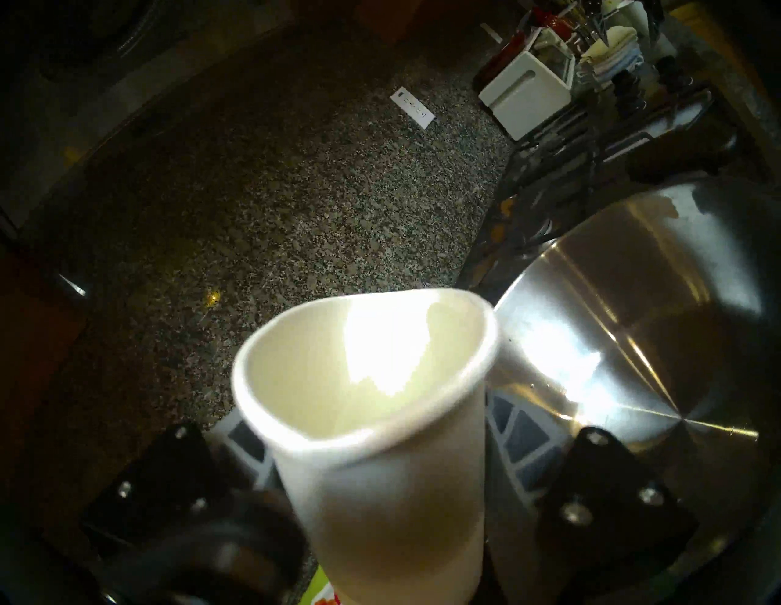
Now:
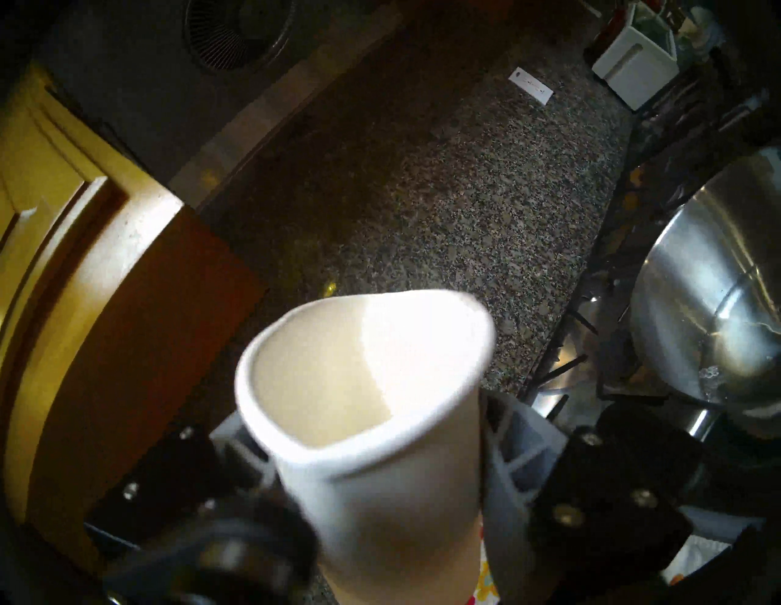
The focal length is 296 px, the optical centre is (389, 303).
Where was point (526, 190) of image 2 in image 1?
[396, 217]
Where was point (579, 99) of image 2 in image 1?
[460, 126]
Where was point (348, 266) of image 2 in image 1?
[183, 296]
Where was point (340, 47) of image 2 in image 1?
[205, 44]
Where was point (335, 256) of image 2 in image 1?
[167, 284]
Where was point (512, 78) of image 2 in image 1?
[393, 98]
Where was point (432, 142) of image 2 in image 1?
[297, 157]
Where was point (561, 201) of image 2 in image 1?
[431, 229]
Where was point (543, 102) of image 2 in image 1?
[423, 125]
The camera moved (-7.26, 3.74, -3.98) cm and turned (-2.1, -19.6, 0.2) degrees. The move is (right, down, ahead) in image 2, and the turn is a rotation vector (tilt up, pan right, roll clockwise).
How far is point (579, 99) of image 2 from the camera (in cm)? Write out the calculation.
Same point in image 1: (460, 126)
Lens distortion: too large to triangulate
Estimated depth: about 67.3 cm
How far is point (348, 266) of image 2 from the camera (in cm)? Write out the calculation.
Same point in image 1: (183, 296)
Lens distortion: too large to triangulate
Estimated depth: about 50.0 cm
